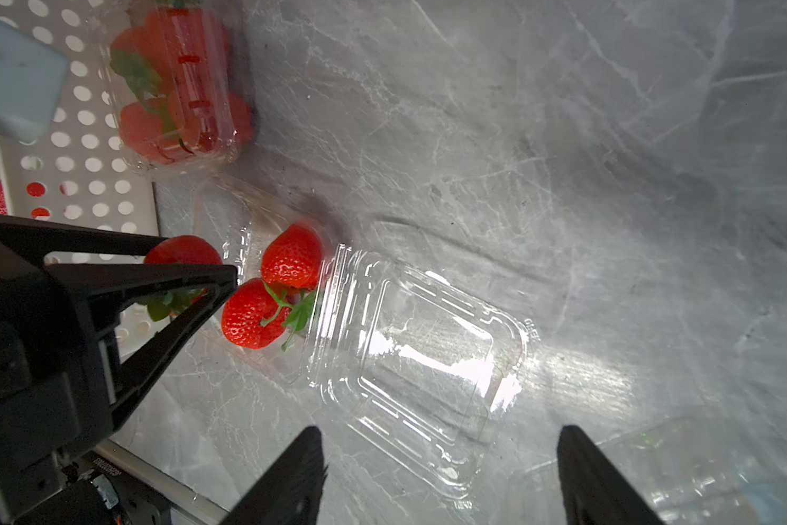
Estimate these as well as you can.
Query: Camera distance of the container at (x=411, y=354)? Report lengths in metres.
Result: 0.211 metres
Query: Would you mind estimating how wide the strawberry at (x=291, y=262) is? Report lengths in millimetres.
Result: 32 millimetres
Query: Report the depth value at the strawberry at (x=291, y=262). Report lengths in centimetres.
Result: 19.6 centimetres
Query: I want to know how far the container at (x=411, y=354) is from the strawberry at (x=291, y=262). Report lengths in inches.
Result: 3.3 inches
